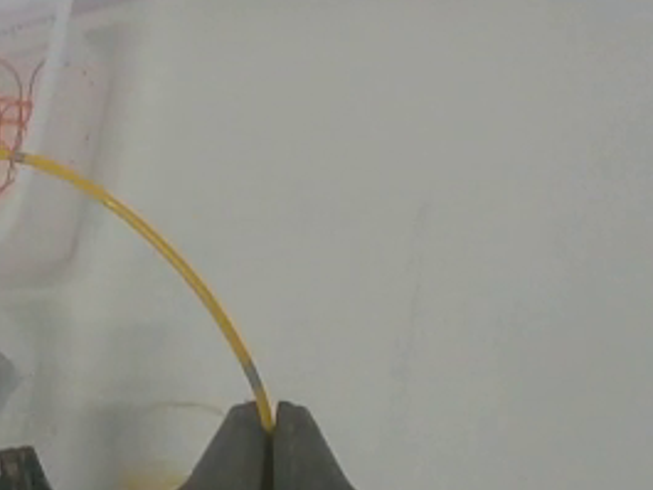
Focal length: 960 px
[request] What depth does the camera see the point at (25, 355) at? (in cm) Return JSON.
[reply] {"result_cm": 76.9}
[request] Estimate the distance that separates the point at (400, 412) and the point at (18, 427). (in cm) Return JSON.
[reply] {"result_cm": 34.0}
[request] If you measured straight from the point at (432, 97) to the point at (255, 333) with a ruler, what would you get? (in cm) Return JSON.
[reply] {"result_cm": 21.5}
[request] Find the depth of the point at (18, 427). (in cm) Return JSON.
[reply] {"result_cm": 76.9}
[request] Camera distance of the point at (518, 247)? (in cm) Return JSON.
[reply] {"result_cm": 62.7}
[request] whats closer to the camera the point at (400, 412) or the point at (432, 97)
Return JSON.
[reply] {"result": "point at (400, 412)"}
